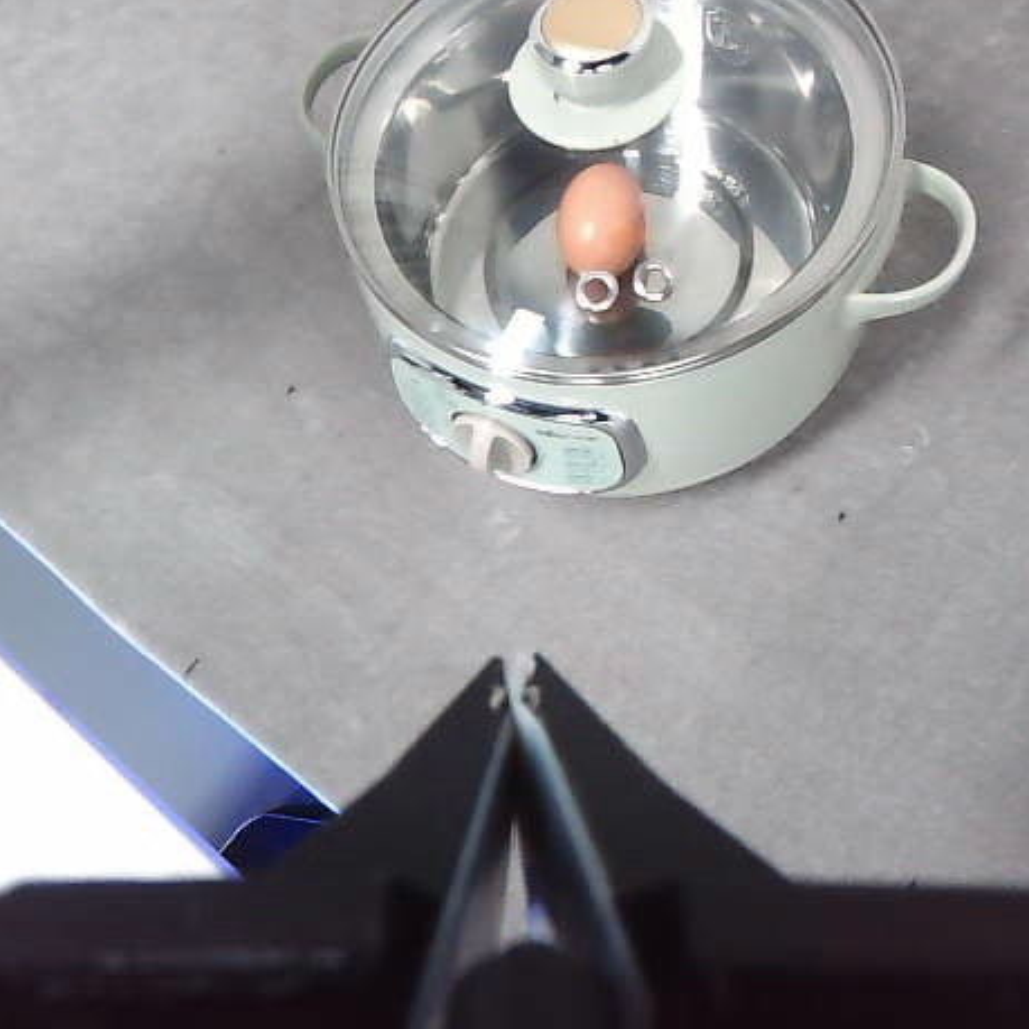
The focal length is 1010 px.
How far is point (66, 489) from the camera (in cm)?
55.9
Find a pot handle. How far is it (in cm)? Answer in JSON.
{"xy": [931, 182], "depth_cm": 41.2}
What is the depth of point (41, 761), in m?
0.500
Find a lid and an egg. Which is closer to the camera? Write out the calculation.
Lid: at (512, 175), depth ≈ 53.9 cm
Egg: at (601, 205), depth ≈ 43.7 cm
Compare the depths: 43.7 < 53.9
Closer to the camera: egg
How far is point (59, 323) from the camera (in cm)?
60.4
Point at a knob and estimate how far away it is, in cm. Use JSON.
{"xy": [492, 447], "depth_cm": 42.8}
